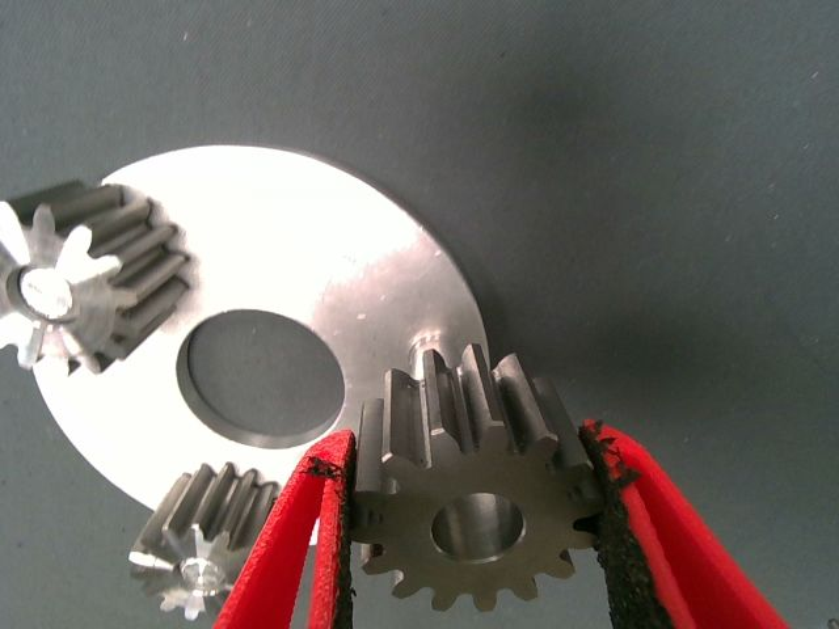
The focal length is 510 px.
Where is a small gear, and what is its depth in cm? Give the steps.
Location: (476, 485)
Endpoints: (358, 471), (596, 486)
Apparent size = √((596 − 358)² + (486 − 471)²) = 238 px
Actual size ≈ 3.9 cm
Depth = focal length × actual size / apparent size = 510 × 3.9 / 238 = 8.4 cm
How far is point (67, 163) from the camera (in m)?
0.131
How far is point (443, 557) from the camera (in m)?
0.086
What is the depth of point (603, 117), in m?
0.131
